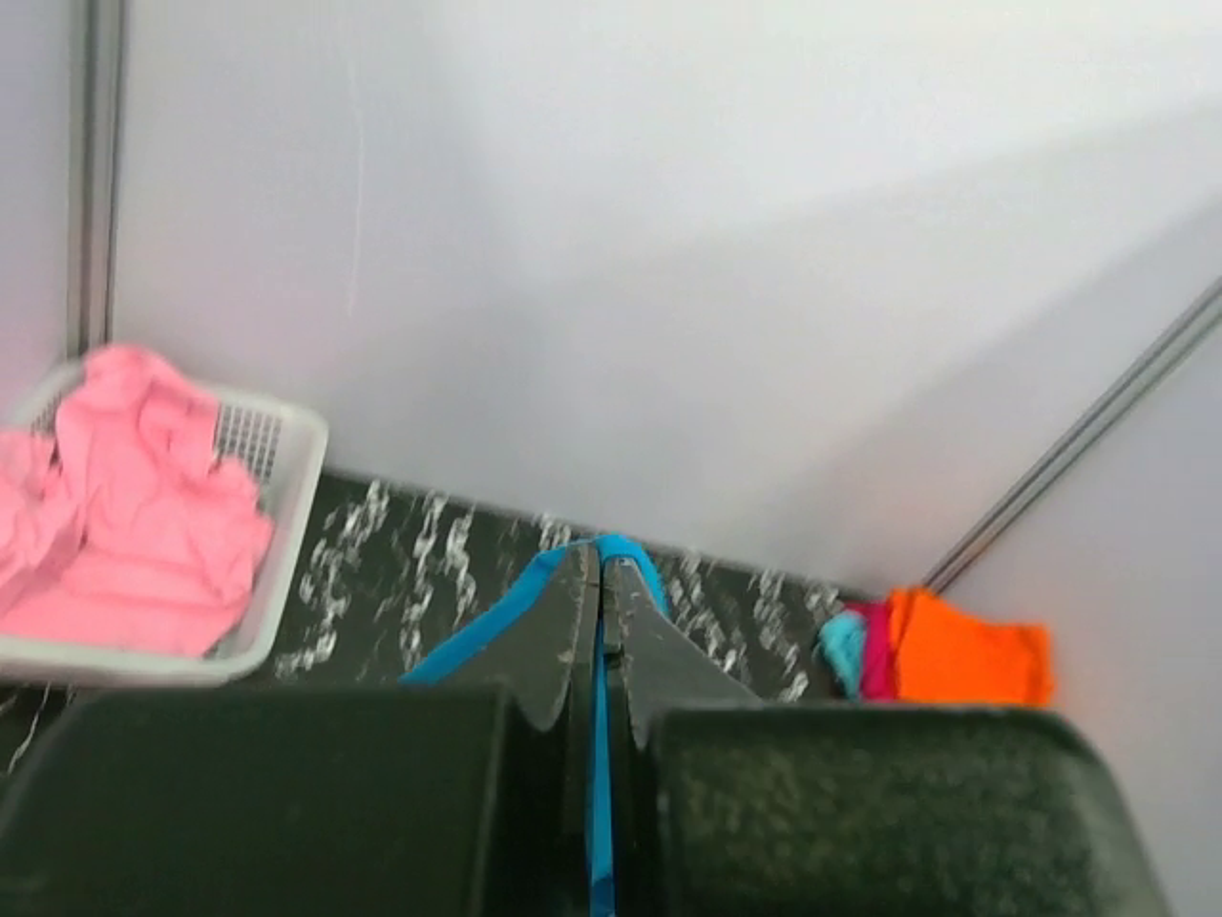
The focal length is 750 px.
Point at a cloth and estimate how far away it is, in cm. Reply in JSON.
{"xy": [957, 658], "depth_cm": 101.7}
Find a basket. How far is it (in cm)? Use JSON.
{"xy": [277, 438], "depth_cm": 82.0}
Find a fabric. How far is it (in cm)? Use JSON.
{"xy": [842, 635], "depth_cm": 107.1}
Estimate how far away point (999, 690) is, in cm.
99.3
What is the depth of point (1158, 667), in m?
0.884
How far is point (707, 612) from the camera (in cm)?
102.1
